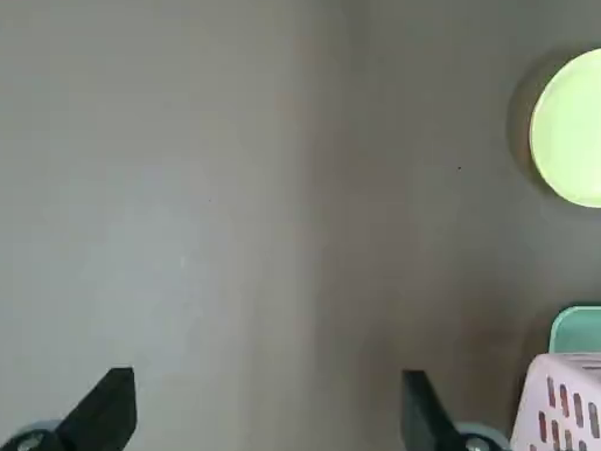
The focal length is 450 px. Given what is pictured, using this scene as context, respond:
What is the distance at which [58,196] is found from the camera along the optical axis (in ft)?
1.704

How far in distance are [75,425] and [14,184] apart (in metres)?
0.501

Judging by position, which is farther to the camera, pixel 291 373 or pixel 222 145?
pixel 291 373

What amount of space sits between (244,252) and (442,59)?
1.071 ft

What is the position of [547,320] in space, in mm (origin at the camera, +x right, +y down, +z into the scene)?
(321, 123, 586)

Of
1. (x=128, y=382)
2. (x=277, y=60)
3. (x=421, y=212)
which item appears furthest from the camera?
(x=421, y=212)

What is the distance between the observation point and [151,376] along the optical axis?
55.7 centimetres

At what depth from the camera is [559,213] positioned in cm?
56.8

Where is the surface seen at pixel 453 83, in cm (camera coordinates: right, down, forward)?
(18.0, -16.7, 53.6)

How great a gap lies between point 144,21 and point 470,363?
573 mm

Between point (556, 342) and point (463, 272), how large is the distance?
0.522 ft

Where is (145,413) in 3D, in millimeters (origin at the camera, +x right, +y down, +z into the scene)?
(-196, 236, 563)

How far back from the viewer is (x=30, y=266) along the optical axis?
52.8 centimetres

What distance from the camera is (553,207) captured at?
566 millimetres

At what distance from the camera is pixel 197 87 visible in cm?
51.5

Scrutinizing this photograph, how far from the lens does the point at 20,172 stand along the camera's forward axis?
51.2 centimetres

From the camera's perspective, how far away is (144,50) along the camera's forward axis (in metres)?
0.505

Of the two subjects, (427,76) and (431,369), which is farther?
(431,369)

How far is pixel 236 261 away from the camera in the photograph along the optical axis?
0.545 metres

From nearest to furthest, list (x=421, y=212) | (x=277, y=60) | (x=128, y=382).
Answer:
(x=128, y=382) < (x=277, y=60) < (x=421, y=212)

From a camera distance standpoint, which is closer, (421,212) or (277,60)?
(277,60)

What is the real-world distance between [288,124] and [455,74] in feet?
0.674

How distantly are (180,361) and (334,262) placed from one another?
22.7cm
